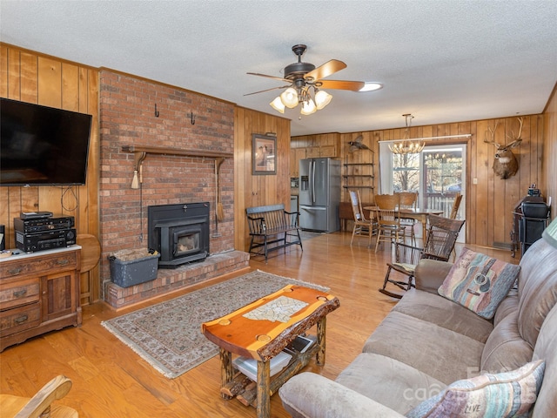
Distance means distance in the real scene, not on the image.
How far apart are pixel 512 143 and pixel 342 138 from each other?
3.50 metres

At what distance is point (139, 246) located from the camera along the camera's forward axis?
3711 millimetres

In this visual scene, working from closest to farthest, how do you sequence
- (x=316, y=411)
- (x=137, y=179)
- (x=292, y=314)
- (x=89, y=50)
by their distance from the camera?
(x=316, y=411), (x=292, y=314), (x=89, y=50), (x=137, y=179)

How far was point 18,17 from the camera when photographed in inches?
90.4

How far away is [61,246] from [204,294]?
4.86ft

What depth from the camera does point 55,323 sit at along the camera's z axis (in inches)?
105

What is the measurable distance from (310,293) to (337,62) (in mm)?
1682

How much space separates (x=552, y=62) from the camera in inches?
122

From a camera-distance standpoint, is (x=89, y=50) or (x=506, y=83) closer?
(x=89, y=50)

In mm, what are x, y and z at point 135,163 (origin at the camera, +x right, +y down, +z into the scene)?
(-1650, -526, 3594)

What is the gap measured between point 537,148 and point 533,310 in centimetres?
560

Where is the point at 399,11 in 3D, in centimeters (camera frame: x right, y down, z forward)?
(84, -137, 217)

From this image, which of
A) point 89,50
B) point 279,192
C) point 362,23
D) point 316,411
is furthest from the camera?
point 279,192

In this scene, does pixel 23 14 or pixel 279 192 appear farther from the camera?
pixel 279 192

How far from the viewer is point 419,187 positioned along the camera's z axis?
6914mm

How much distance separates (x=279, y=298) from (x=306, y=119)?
15.0 ft

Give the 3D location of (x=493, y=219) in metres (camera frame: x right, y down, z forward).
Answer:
(4.12, 0.21, 6.00)

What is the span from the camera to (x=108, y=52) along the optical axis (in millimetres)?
2900

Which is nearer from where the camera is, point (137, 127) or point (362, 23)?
point (362, 23)

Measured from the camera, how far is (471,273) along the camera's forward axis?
221cm

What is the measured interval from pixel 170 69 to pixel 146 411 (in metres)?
3.09

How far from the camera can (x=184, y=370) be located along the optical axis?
2.16 metres

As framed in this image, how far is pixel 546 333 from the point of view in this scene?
3.68ft
